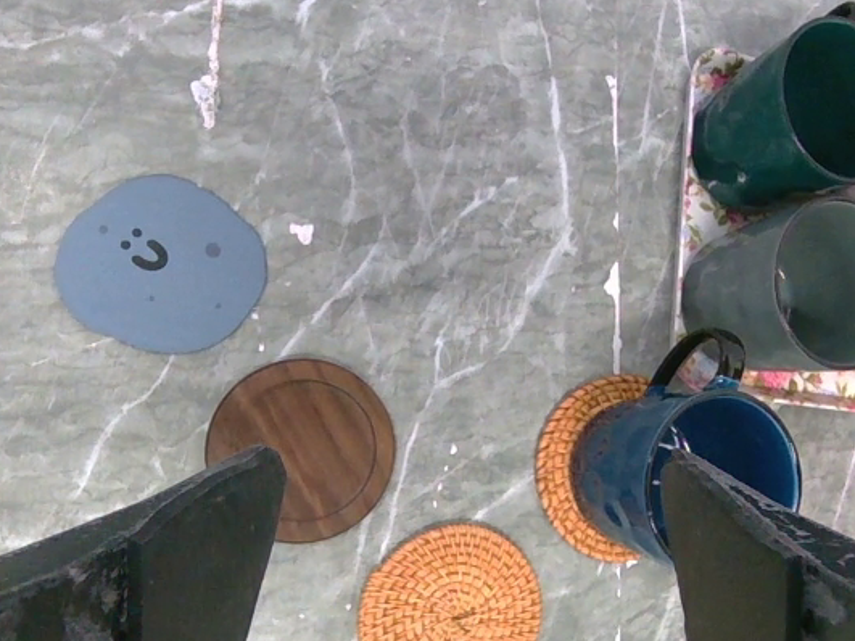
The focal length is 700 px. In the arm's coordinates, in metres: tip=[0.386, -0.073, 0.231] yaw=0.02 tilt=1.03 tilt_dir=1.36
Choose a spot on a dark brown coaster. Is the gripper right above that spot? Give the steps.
Dark brown coaster: pixel (300, 409)
Spot straight below the gripper: (331, 451)
Error right in the image ≈ -0.016 m
Error up in the image ≈ 0.020 m
Image right, in the arm's axes = (cos(yaw), sin(yaw)) = (cos(0.02), sin(0.02)) = (1.000, 0.020)
Image up, in the arm's axes = (-sin(yaw), cos(yaw)) = (-0.020, 1.000)
Move = error right × image right + error up × image up = -0.016 × (1.000, 0.020) + 0.020 × (-0.020, 1.000) = (-0.016, 0.020) m
Target = tip + move = (0.386, -0.073) + (-0.016, 0.020) = (0.370, -0.053) m
Length of the move = √((-0.016)² + 0.020²) = 0.026 m
Lined up (within 0.02 m)? 0.026 ≥ 0.02, so no
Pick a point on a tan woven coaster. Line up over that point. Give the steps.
Tan woven coaster: pixel (453, 591)
Spot straight below the gripper: (331, 451)
Error right in the image ≈ 0.066 m
Error up in the image ≈ -0.072 m
Image right, in the arm's axes = (cos(yaw), sin(yaw)) = (cos(0.02), sin(0.02)) = (1.000, 0.020)
Image up, in the arm's axes = (-sin(yaw), cos(yaw)) = (-0.020, 1.000)
Move = error right × image right + error up × image up = 0.066 × (1.000, 0.020) + (-0.072) × (-0.020, 1.000) = (0.067, -0.071) m
Target = tip + move = (0.386, -0.073) + (0.067, -0.071) = (0.453, -0.144) m
Length of the move = √(0.067² + (-0.071)²) = 0.098 m
Lined up to begin with (within 0.02 m)? 0.098 ≥ 0.02, so no
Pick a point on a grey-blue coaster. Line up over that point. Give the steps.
Grey-blue coaster: pixel (158, 272)
Spot straight below the gripper: (331, 451)
Error right in the image ≈ -0.082 m
Error up in the image ≈ 0.083 m
Image right, in the arm's axes = (cos(yaw), sin(yaw)) = (cos(0.02), sin(0.02)) = (1.000, 0.020)
Image up, in the arm's axes = (-sin(yaw), cos(yaw)) = (-0.020, 1.000)
Move = error right × image right + error up × image up = -0.082 × (1.000, 0.020) + 0.083 × (-0.020, 1.000) = (-0.084, 0.081) m
Target = tip + move = (0.386, -0.073) + (-0.084, 0.081) = (0.302, 0.008) m
Length of the move = √((-0.084)² + 0.081²) = 0.117 m
Lined up to begin with (within 0.02 m)? 0.117 ≥ 0.02, so no
